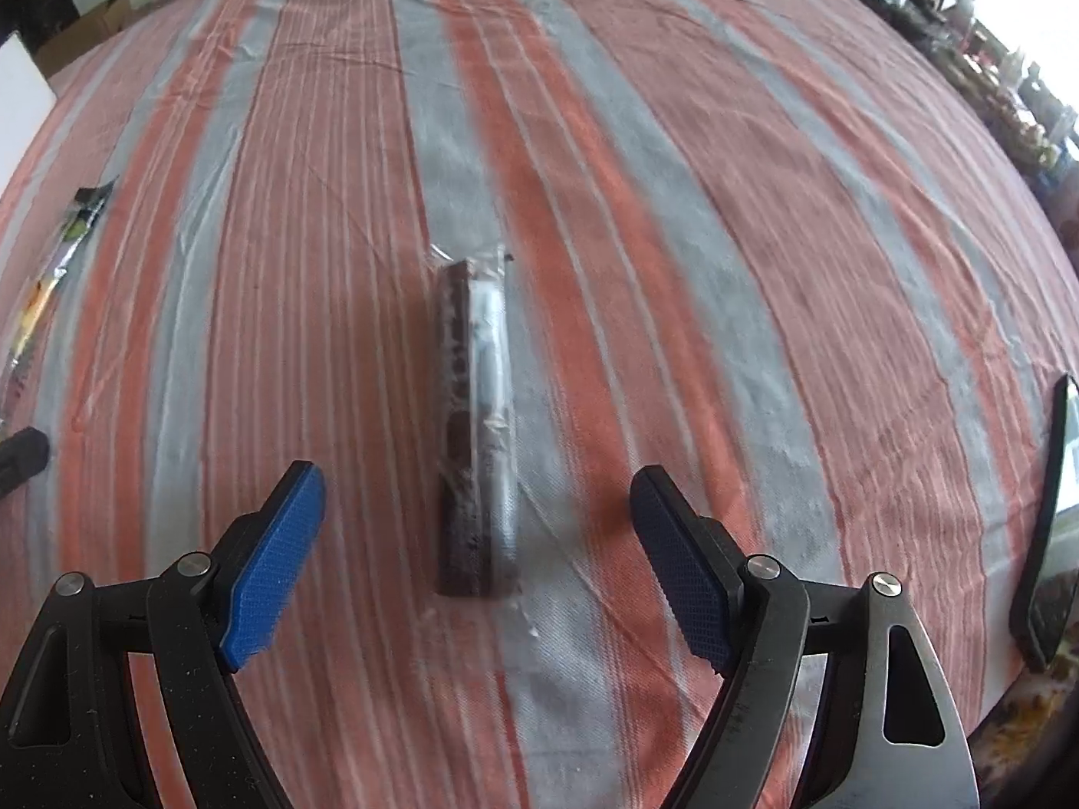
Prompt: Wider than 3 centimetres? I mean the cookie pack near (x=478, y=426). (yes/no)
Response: no

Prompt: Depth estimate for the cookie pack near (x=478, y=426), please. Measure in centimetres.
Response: around 11.4 centimetres

